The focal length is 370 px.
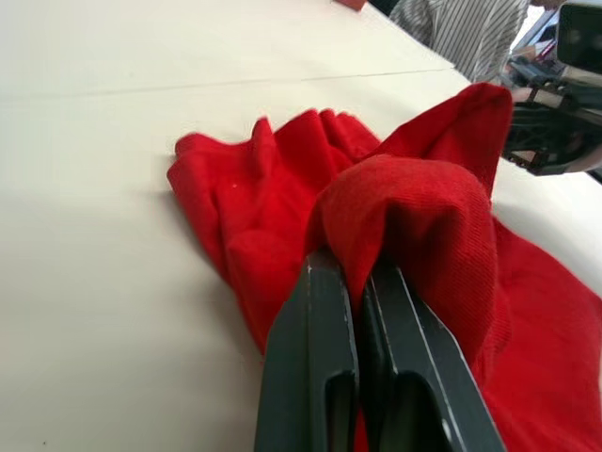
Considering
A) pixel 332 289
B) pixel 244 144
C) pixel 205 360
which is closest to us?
pixel 332 289

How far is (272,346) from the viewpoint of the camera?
6.1 cm

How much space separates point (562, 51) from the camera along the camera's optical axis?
239 mm

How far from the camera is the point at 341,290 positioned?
0.222 ft

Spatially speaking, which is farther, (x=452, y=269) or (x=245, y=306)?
(x=245, y=306)

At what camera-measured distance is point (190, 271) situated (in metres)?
0.149

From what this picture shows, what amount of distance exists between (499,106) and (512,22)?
91.4 cm

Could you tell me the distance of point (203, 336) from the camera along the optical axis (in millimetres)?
134

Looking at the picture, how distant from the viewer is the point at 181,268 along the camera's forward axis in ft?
0.486

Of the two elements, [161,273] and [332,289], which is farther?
[161,273]

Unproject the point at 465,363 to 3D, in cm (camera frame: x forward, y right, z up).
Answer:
(5.9, 2.6, -2.2)

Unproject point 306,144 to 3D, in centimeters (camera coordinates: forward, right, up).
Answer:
(20.9, 0.3, 4.5)

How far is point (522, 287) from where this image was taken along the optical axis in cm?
22.4

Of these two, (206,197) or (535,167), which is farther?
(535,167)

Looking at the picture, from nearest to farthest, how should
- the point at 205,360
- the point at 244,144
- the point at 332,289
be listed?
the point at 332,289 → the point at 205,360 → the point at 244,144

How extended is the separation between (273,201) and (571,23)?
0.727 ft

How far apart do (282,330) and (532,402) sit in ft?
0.508

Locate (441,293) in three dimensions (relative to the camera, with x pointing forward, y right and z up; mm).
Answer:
(74, 28, -14)

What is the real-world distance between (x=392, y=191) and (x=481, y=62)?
980 millimetres

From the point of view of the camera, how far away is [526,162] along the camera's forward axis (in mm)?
235

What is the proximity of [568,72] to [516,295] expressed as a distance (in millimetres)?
150

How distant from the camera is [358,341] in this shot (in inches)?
2.65

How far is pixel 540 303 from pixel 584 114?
0.118 meters
